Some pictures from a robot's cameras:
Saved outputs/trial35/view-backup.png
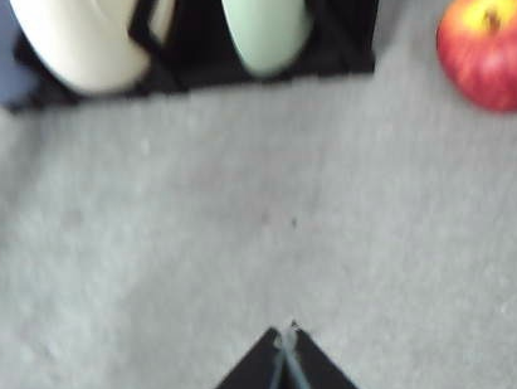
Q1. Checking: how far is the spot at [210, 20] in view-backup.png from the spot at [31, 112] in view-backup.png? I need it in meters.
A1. 0.227m.

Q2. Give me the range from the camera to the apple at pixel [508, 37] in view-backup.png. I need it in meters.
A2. 0.284m.

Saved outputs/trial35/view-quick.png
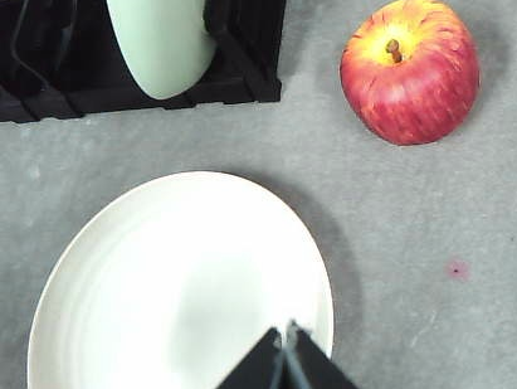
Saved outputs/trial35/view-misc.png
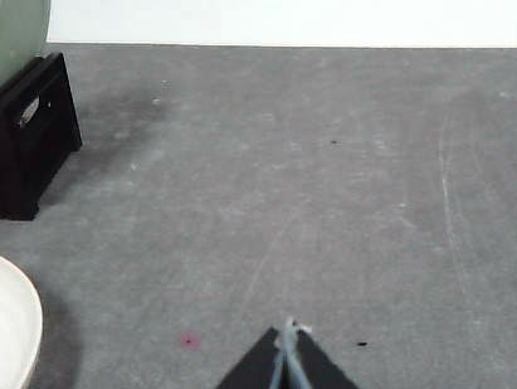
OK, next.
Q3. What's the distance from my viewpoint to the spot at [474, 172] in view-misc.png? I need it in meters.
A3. 0.441m.

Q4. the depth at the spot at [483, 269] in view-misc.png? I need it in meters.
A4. 0.336m.

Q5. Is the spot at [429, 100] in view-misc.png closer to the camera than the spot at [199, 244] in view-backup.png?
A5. No.

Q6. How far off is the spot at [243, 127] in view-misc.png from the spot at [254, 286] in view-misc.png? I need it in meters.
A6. 0.225m.

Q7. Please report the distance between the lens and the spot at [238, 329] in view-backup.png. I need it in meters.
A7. 0.379m.

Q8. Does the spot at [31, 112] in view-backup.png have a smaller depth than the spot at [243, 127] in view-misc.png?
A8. No.

